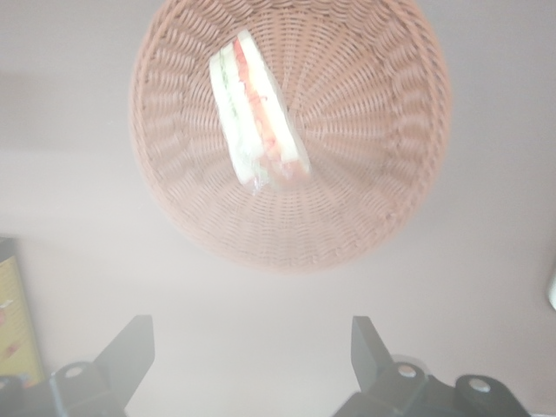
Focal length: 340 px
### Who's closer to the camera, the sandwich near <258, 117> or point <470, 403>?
Point <470, 403>

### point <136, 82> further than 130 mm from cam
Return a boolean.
True

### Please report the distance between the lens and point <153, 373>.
About 485 mm

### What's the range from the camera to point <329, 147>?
About 349 mm

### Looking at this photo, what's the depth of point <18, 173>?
About 398 mm

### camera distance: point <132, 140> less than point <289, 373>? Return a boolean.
True

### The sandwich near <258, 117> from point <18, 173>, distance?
About 325 mm

